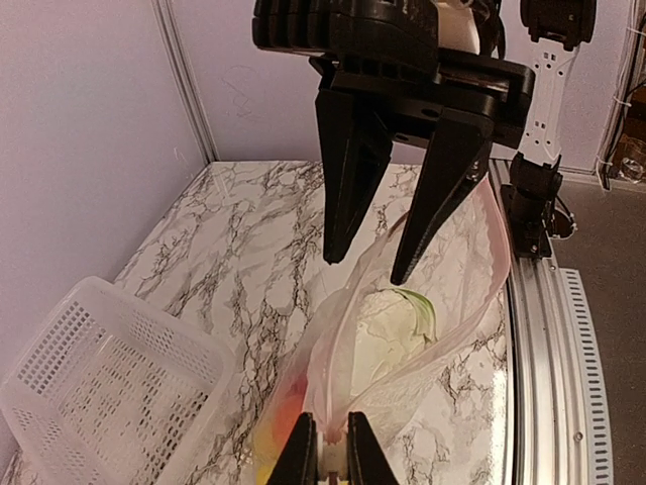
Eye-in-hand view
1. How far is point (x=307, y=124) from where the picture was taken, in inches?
30.5 in
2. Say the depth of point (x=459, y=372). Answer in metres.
0.391 m
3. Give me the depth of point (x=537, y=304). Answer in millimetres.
435 mm
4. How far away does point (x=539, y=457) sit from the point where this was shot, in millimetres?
290 mm
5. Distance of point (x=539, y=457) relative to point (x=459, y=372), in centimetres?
15.2 cm
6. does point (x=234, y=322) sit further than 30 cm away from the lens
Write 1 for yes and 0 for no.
1
